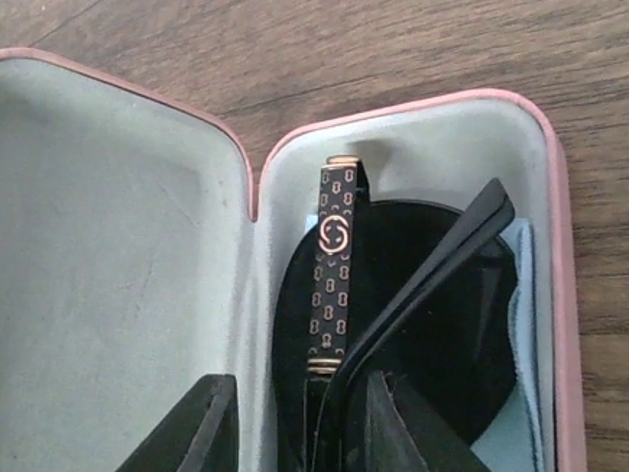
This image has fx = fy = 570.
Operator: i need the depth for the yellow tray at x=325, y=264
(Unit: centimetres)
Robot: I don't see any yellow tray in this image.
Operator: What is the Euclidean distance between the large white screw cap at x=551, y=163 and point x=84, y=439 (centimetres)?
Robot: I don't see a large white screw cap.
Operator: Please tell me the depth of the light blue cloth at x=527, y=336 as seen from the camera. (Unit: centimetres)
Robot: About 10.0 centimeters from the camera.
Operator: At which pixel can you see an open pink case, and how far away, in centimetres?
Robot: x=78, y=293, 11.0 centimeters
